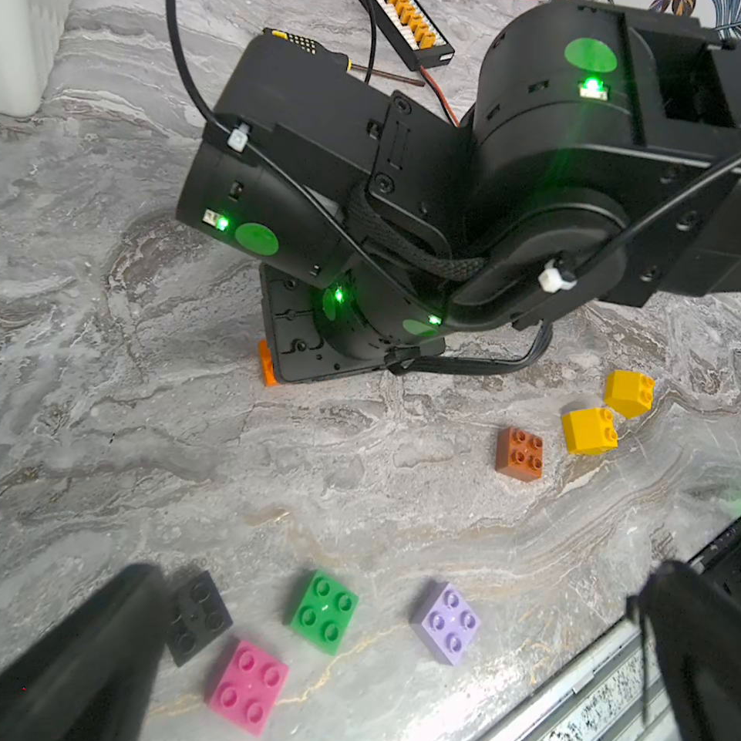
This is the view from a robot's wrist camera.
Is the pink brick at <247, 685> leftward or rightward of the gripper?
A: right
B: left
B
how much further forward from the fingertips to the pink brick at <247, 685>
A: 49 mm
B: 100 mm
B
How far above or below the gripper's pointing line is the pink brick at <247, 685> in the wrist camera image?
A: up: 213 mm
B: down: 213 mm
B
